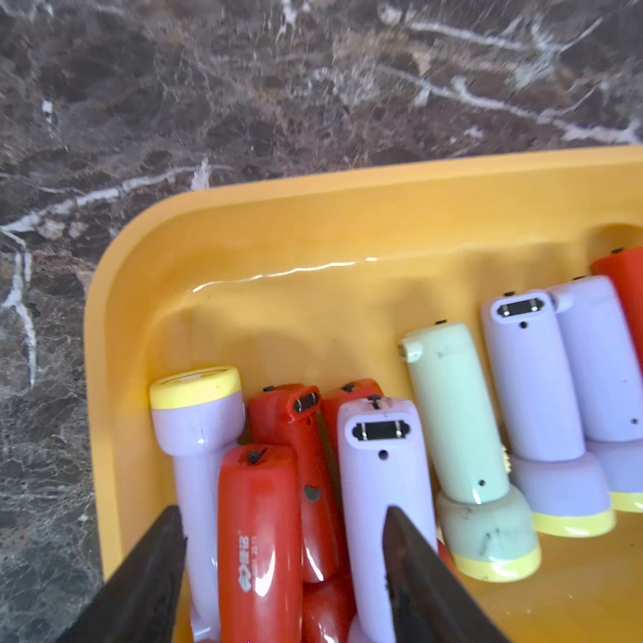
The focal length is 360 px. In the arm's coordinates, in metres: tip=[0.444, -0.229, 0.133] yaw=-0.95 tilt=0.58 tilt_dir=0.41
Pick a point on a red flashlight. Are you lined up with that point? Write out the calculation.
Red flashlight: pixel (281, 409)
Going straight down, the gripper lands at: (265, 463)
Error right in the image ≈ 0.011 m
Error up in the image ≈ 0.017 m
Image right, in the arm's axes = (cos(yaw), sin(yaw)) = (cos(-0.95), sin(-0.95)) = (0.582, -0.813)
Image up, in the arm's axes = (-sin(yaw), cos(yaw)) = (0.813, 0.582)
Move = error right × image right + error up × image up = 0.011 × (0.582, -0.813) + 0.017 × (0.813, 0.582) = (0.020, 0.001) m
Goal = tip + move = (0.444, -0.229) + (0.020, 0.001) = (0.464, -0.228) m
Length of the move = √(0.020² + 0.001²) = 0.02002 m
Lined up (within 0.02 m)? 0.02002 ≥ 0.02, so no
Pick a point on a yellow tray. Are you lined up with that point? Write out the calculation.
Yellow tray: pixel (277, 277)
Going straight down, the gripper lands at: (265, 463)
Error right in the image ≈ 0.012 m
Error up in the image ≈ 0.085 m
Image right, in the arm's axes = (cos(yaw), sin(yaw)) = (cos(-0.95), sin(-0.95)) = (0.582, -0.813)
Image up, in the arm's axes = (-sin(yaw), cos(yaw)) = (0.813, 0.582)
Move = error right × image right + error up × image up = 0.012 × (0.582, -0.813) + 0.085 × (0.813, 0.582) = (0.076, 0.040) m
Goal = tip + move = (0.444, -0.229) + (0.076, 0.040) = (0.520, -0.189) m
Length of the move = √(0.076² + 0.040²) = 0.086 m
Lined up (within 0.02 m)? 0.086 ≥ 0.02, so no
